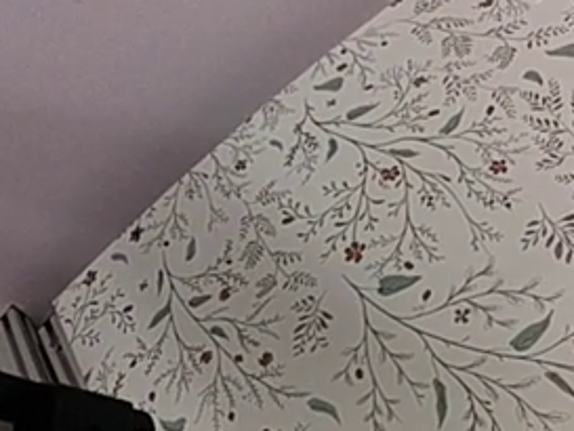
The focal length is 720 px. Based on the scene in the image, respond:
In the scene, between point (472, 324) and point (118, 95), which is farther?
point (118, 95)

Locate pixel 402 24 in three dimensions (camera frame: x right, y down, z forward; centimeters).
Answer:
(11.1, -19.2, 69.4)

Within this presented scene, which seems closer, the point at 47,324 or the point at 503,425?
the point at 503,425

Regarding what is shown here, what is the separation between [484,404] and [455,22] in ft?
1.277

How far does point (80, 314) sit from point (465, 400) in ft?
1.293

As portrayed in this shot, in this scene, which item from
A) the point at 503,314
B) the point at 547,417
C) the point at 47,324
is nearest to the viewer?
the point at 547,417

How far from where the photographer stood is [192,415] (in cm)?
52.7

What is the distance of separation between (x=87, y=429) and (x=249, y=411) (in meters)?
0.350

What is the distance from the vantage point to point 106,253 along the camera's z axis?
2.311 ft

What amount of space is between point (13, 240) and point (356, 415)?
42.9 cm

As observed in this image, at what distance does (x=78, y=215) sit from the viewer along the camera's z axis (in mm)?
739

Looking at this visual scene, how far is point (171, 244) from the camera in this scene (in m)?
0.659

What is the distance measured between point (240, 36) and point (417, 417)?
457 millimetres

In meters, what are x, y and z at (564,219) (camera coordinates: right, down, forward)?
(0.190, 0.001, 0.467)

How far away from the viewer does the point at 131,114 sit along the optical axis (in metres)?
0.720

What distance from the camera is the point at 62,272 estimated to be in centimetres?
75.8

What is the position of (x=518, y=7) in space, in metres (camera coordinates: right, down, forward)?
(0.209, -0.199, 0.629)

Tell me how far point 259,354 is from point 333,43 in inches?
16.05

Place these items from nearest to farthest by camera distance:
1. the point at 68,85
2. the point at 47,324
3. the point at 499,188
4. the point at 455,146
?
the point at 499,188 < the point at 455,146 < the point at 68,85 < the point at 47,324

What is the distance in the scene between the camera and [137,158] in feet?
2.443

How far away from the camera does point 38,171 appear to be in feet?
2.277

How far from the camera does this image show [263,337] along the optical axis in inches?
21.14
